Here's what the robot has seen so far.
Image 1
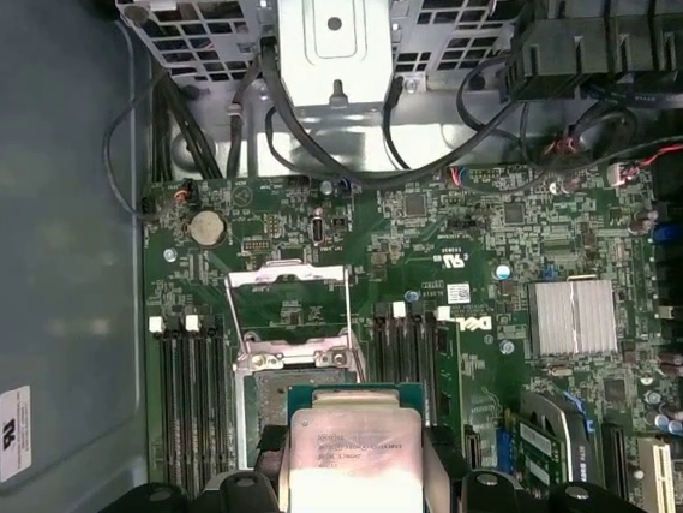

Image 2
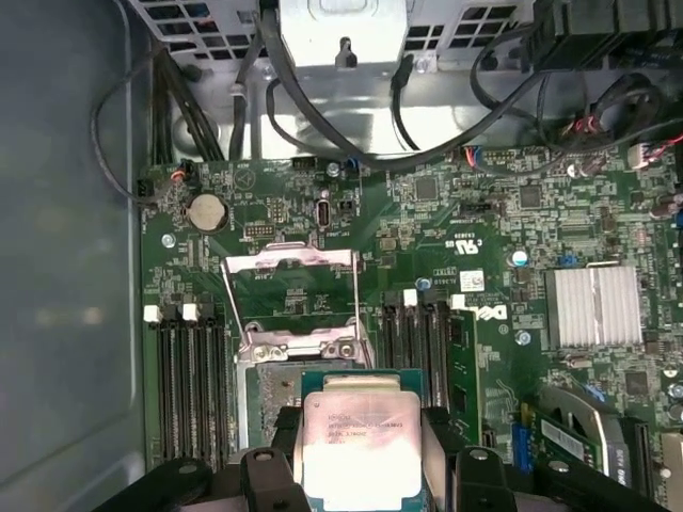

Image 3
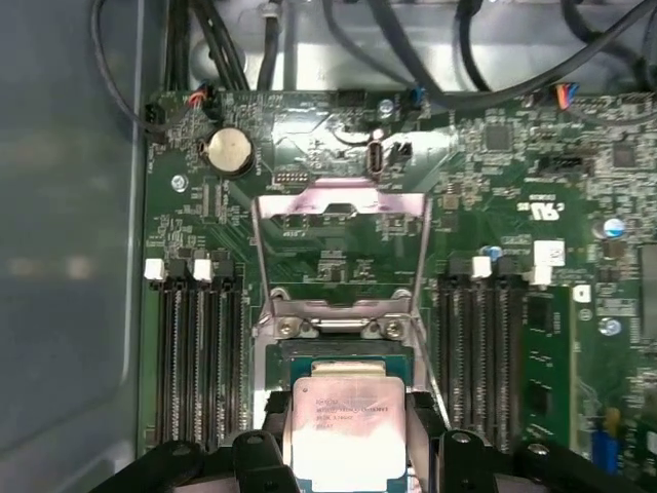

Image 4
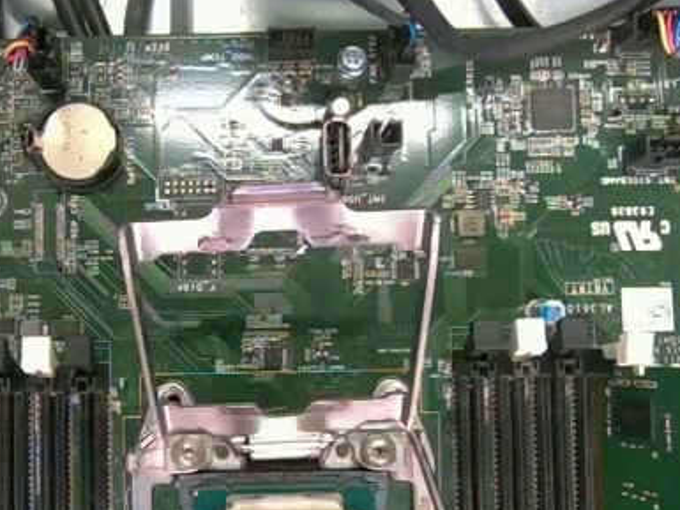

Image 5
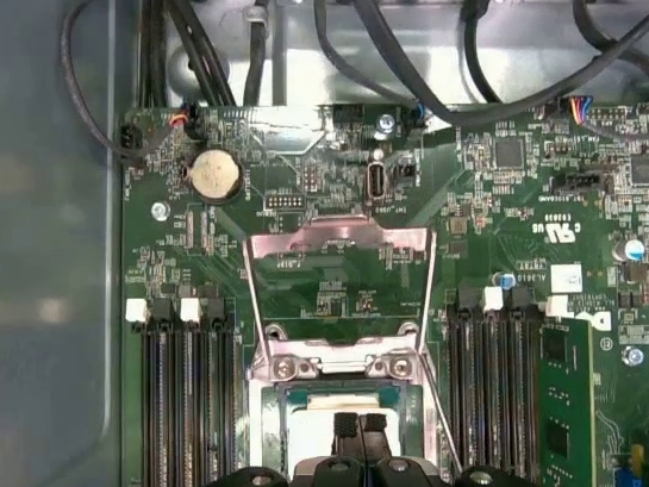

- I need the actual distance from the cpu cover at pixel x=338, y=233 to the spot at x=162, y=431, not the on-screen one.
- Approx. 10.7 cm.
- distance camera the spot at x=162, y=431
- Approx. 18.9 cm.
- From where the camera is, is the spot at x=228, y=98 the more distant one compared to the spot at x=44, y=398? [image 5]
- Yes.
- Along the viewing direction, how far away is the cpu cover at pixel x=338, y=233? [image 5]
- Approx. 19.3 cm.
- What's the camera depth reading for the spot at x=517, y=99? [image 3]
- Approx. 18.7 cm.
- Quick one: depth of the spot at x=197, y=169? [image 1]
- Approx. 29.9 cm.
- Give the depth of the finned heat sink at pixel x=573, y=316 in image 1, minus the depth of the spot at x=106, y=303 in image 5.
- 8.2 cm.
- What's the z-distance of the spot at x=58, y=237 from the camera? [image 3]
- Approx. 13.2 cm.
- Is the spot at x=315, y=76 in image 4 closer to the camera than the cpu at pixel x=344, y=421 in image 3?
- No.
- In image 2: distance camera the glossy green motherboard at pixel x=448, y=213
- Approx. 23.7 cm.
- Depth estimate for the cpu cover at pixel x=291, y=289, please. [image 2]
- Approx. 23.5 cm.
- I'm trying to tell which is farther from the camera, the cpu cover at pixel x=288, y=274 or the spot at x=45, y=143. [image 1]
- The cpu cover at pixel x=288, y=274.
